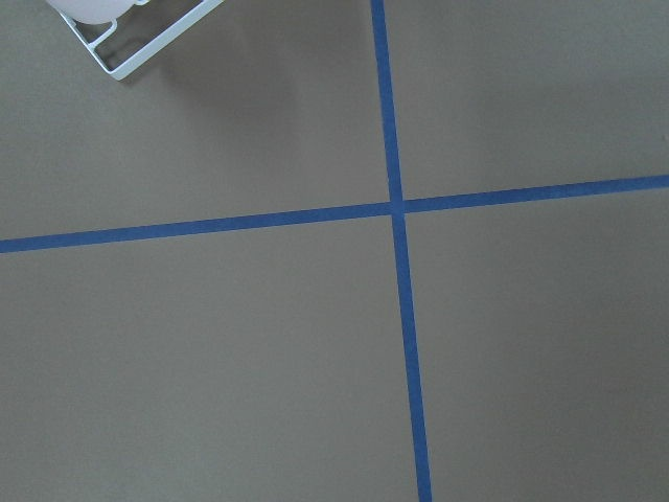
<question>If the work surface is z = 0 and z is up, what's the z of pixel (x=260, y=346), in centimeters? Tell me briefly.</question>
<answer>Pixel (x=260, y=346) is 0.0 centimeters above the work surface.</answer>
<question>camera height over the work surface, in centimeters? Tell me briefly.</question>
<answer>The camera is 36.7 centimeters above the work surface.</answer>
